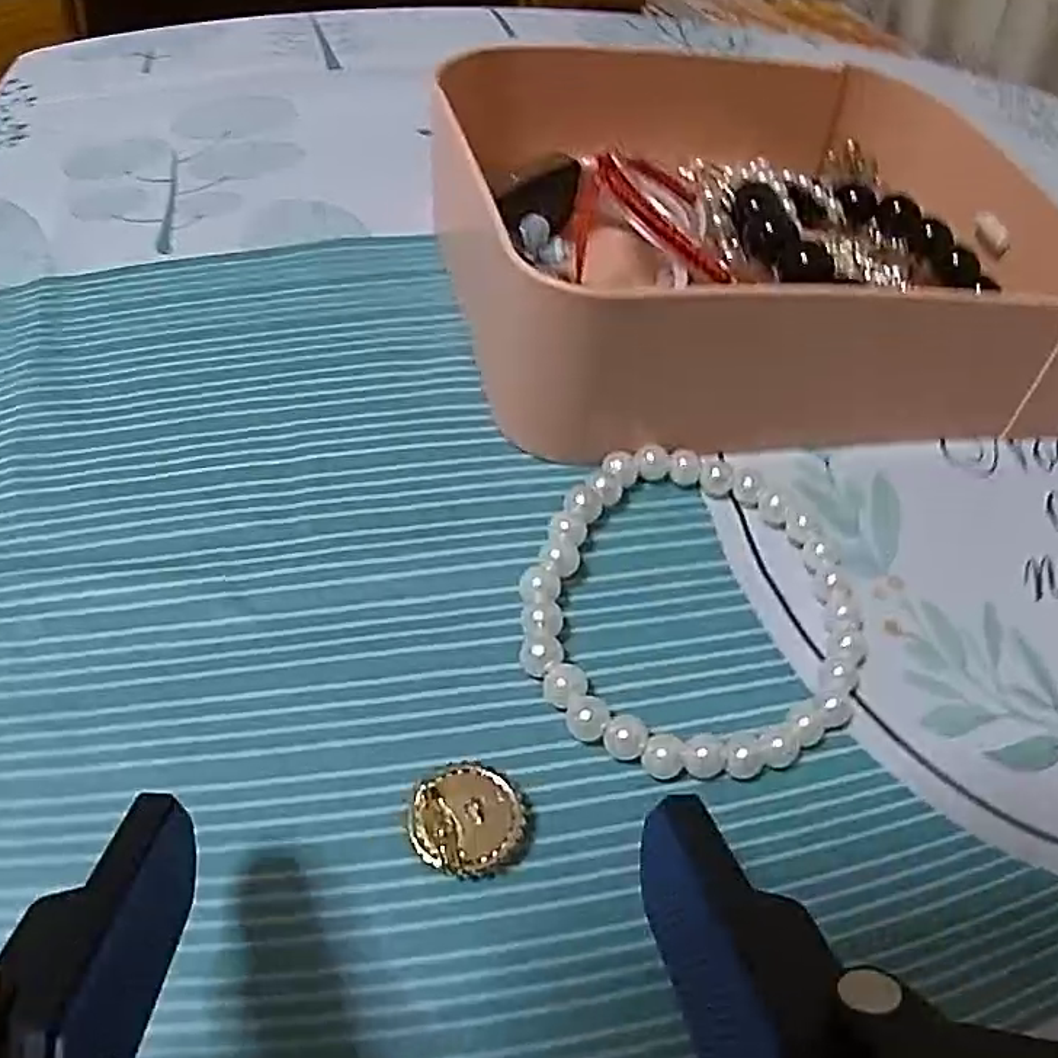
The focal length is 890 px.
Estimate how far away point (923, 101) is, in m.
0.227
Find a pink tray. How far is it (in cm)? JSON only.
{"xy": [791, 374], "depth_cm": 17.3}
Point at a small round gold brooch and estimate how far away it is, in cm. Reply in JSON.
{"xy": [470, 823], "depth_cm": 14.0}
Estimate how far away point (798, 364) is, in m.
0.171
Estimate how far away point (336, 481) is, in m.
0.186
